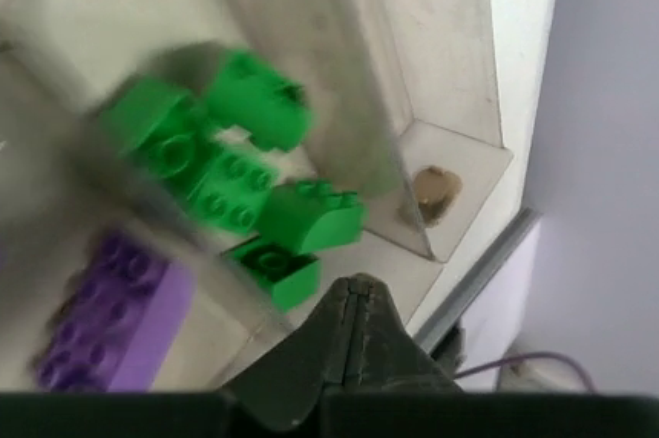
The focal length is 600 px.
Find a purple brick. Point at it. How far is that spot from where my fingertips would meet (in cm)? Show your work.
Where the fingertips would meet: at (360, 294), depth ≈ 14.9 cm
Purple brick: at (120, 326), depth ≈ 19.2 cm
Ahead = object depth - fingertip depth = 19.2 - 14.9 = 4.3 cm
Right of the fingertips ≈ -7.9 cm
Down from the fingertips ≈ 1.6 cm
Total distance = √(ahead² + right² + down²) = √(4.3² + (-7.9)² + 1.6²) = 9.1 cm
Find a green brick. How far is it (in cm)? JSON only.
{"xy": [307, 219], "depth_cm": 25.4}
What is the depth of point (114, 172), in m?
0.188
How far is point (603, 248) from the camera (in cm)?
68.5
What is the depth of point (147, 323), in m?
0.197
